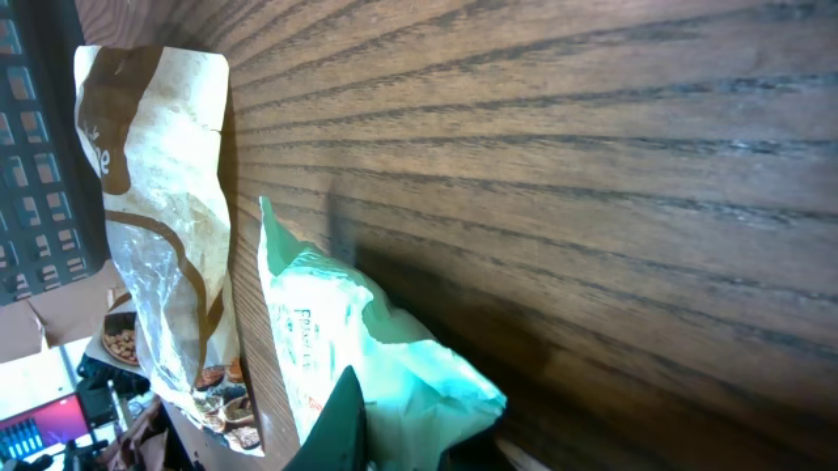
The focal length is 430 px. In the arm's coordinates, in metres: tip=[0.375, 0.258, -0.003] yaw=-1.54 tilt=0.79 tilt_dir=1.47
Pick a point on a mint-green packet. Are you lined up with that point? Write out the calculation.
Mint-green packet: at (435, 403)
Going straight down, the gripper lands at: (444, 370)
Gap right in the image ≈ 0.018 m, ignoring height (the point only appears left of the landing spot because of the viewpoint)
Gap up in the image ≈ 0.015 m, ignoring height (the point only appears below the landing spot because of the viewpoint)
Image right, in the arm's axes = (cos(yaw), sin(yaw)) = (cos(-1.54), sin(-1.54)) = (0.031, -1.000)
Image up, in the arm's axes = (-sin(yaw), cos(yaw)) = (1.000, 0.031)
Move = gap right × image right + gap up × image up = 0.018 × (0.031, -1.000) + 0.015 × (1.000, 0.031) = (0.016, -0.018) m
Target = tip + move = (0.375, 0.258) + (0.016, -0.018) = (0.391, 0.240) m
Distance to move = √(0.016² + (-0.018)²) = 0.024 m
Lined up (within 0.02 m)? 0.024 ≥ 0.02, so no
